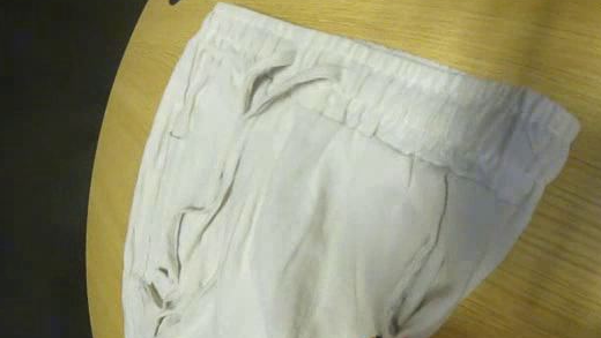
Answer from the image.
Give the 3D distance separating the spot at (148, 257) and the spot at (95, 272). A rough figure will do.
about 0.28 meters
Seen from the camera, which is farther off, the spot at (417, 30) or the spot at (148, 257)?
the spot at (148, 257)
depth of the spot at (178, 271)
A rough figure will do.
about 0.27 meters
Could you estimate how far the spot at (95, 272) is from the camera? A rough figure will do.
about 0.51 meters
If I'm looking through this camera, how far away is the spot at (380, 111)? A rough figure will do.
about 0.16 meters
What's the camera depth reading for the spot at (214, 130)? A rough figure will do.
about 0.25 meters
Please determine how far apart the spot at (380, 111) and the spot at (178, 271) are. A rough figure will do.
about 0.21 meters
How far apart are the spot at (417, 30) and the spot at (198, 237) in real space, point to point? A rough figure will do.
about 0.20 meters
